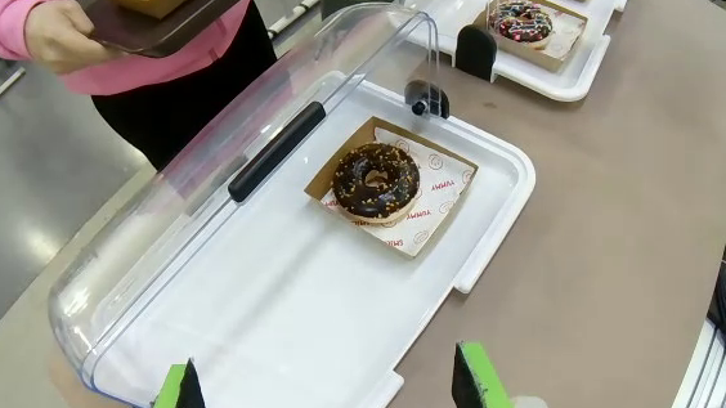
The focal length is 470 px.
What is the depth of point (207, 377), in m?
0.44
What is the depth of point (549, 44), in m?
0.58
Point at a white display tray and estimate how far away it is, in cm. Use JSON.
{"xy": [295, 312], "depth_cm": 46.1}
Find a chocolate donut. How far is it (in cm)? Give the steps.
Pixel: (375, 183)
Endpoints: (337, 170), (415, 196)
Apparent size = sqrt((415 - 337)^2 + (196 - 170)^2) = 82 px
True size ≈ 8.9 cm
Distance from the camera = focal length * true size / apparent size = 470 * 8.9 / 82 = 51.0 cm
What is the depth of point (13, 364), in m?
1.48
